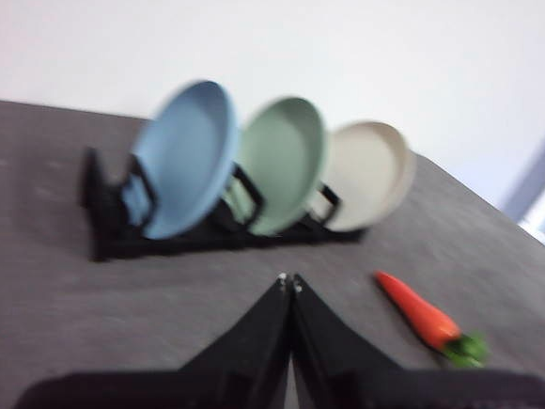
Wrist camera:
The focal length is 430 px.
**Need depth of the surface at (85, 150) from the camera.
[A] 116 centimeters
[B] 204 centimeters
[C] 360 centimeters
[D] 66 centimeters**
D

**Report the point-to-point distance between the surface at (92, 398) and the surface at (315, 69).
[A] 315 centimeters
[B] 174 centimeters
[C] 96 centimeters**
C

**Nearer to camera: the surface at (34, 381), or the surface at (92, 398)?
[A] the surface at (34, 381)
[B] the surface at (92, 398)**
B

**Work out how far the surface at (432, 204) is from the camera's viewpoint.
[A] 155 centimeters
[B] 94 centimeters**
B

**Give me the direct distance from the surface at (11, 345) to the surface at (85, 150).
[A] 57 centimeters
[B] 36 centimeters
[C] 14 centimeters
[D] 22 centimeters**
B

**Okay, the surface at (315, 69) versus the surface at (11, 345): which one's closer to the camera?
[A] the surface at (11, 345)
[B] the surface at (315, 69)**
A

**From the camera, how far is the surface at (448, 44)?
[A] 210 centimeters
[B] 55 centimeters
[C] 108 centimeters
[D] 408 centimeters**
C

